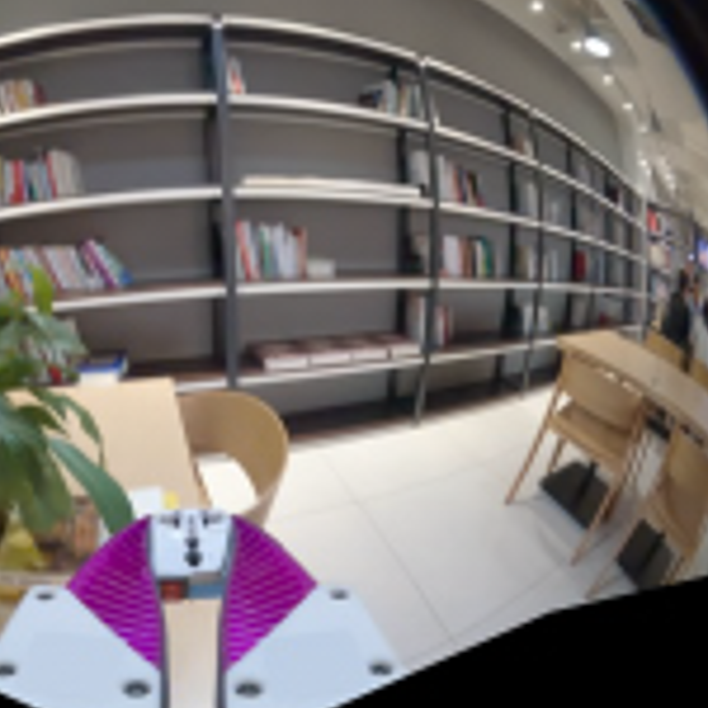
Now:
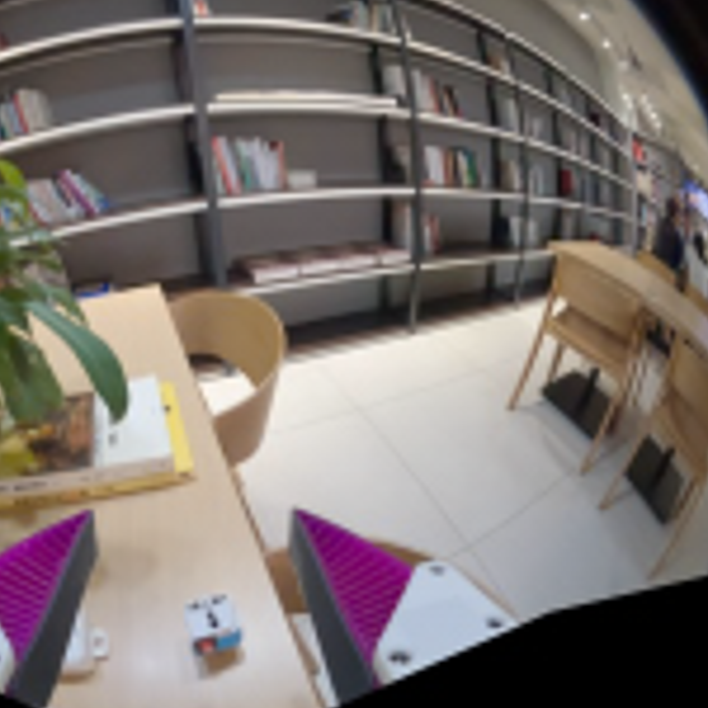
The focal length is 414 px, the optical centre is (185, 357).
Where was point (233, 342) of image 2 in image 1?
[239, 443]
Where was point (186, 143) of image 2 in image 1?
[210, 224]
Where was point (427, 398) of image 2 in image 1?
[425, 492]
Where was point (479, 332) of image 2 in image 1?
[483, 424]
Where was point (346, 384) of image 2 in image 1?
[347, 475]
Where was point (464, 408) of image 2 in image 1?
[462, 502]
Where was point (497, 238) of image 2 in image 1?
[508, 327]
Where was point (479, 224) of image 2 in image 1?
[491, 313]
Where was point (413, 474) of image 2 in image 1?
[404, 568]
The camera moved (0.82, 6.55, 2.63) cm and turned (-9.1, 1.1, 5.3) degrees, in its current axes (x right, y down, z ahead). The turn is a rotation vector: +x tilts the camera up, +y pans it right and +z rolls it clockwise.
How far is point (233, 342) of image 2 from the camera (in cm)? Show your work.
Same point in image 1: (239, 443)
Lens distortion: small
Without the rotation = (239, 443) rotated by (9.1, -1.1, -5.3) degrees = (235, 371)
Disparity in y = 371 - 342 = 29 px
Pixels from centre = 371 - 357 = 14 px
Depth = (focal length × move down - pixels from centre × move ahead) / disparity = (414 × 6.55 - 14 × 2.63) / 29 = (2711.7 - 36.82) / 29 = 2674.88 / 29 = 92.2 cm
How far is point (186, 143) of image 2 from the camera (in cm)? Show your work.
Same point in image 1: (210, 224)
Lens distortion: too large to triangulate
Depth ≈ 176.8 cm
